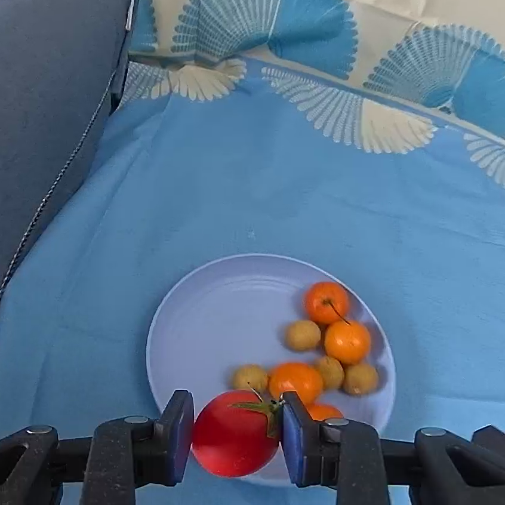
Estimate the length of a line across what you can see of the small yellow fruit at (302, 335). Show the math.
True span ≈ 2.9 cm
Opposite edges: (285, 335), (321, 335)
Span in pixels = 321 - 285 = 36 px
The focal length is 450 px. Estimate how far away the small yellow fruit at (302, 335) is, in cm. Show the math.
Distance = focal length * true span / span in pixels = 450 * 2.9 / 36 = 36.2 cm
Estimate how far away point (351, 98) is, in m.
0.549
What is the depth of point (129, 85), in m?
0.531
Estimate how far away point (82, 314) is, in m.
0.337
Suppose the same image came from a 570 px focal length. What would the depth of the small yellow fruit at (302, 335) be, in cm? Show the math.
Distance = focal length * true span / span in pixels = 570 * 2.9 / 36 = 45.9 cm
